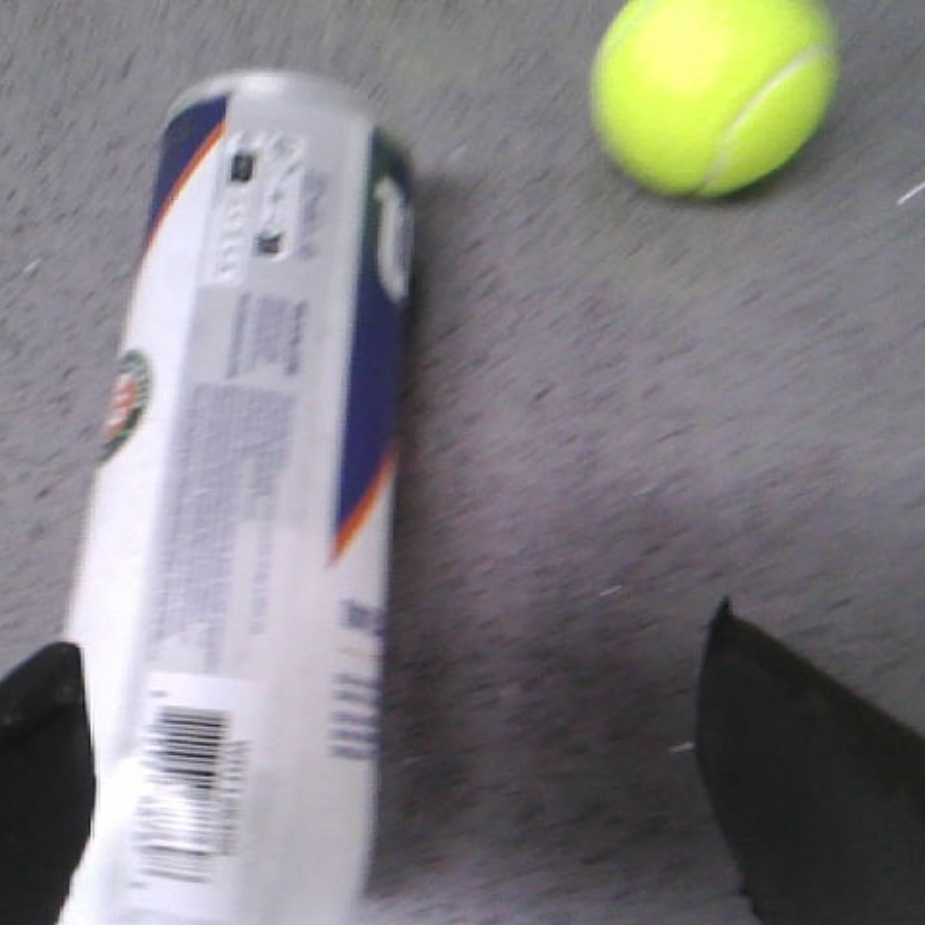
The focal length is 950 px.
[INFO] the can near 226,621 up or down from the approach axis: down
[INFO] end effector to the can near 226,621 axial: 3.1 in
